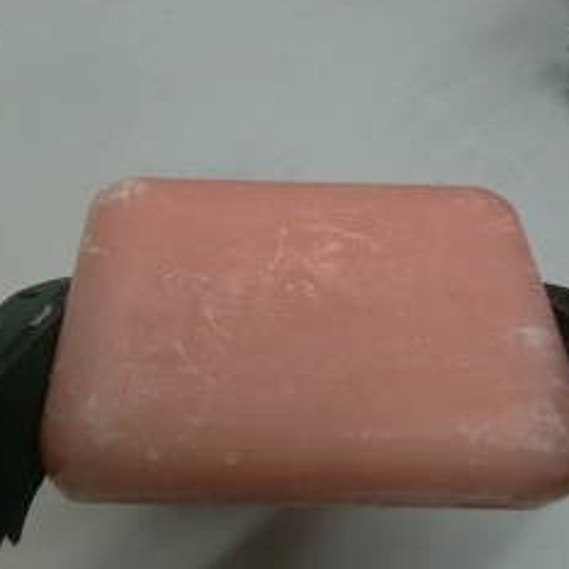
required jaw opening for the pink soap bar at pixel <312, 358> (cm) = 5
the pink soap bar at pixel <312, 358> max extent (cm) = 7
